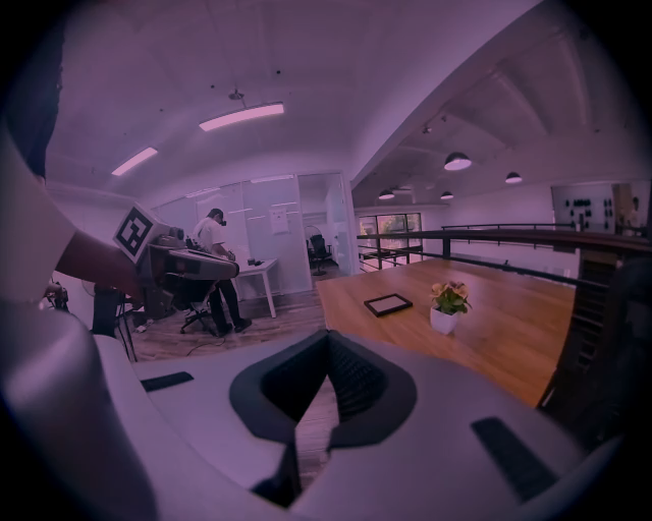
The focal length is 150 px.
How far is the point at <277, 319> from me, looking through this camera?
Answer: Close to 2.05m.
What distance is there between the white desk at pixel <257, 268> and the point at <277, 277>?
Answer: It's about 0.90m.
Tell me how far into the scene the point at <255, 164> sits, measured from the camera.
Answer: Depth: 2.55m.
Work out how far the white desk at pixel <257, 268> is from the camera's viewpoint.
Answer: I'd say 2.05m.
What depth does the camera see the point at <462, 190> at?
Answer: 4.66m.
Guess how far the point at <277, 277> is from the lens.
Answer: It's 2.91m away.
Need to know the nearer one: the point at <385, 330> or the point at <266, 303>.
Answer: The nearer one is the point at <385, 330>.
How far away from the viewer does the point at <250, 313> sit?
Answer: That's 2.25m.
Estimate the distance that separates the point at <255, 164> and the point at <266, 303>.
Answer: Approximately 2.65m.
